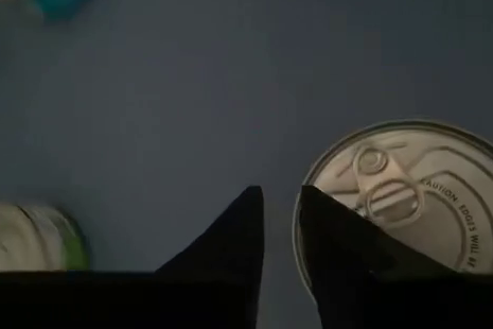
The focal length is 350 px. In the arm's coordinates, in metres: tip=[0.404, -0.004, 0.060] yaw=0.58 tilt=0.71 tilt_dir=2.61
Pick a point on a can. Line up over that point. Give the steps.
Can: at (432, 217)
Where the gripper would land: (314, 211)
Offset right in the picture ≈ 0.046 m
Offset up in the picture ≈ -0.004 m
Picture right, in the arm's axes = (cos(yaw), sin(yaw)) = (cos(0.58), sin(0.58)) = (0.836, 0.548)
Picture up, in the arm's axes = (-sin(yaw), cos(yaw)) = (-0.548, 0.836)
Move = offset right * picture right + offset up * picture up = 0.046 * (0.836, 0.548) + (-0.004) * (-0.548, 0.836) = (0.041, 0.022) m
New position = tip + move = (0.404, -0.004) + (0.041, 0.022) = (0.445, 0.018) m
Distance to move = sqrt(0.041^2 + 0.022^2) = 0.047 m
Lined up to begin with (within 0.02 m)? 0.047 >= 0.02, so no
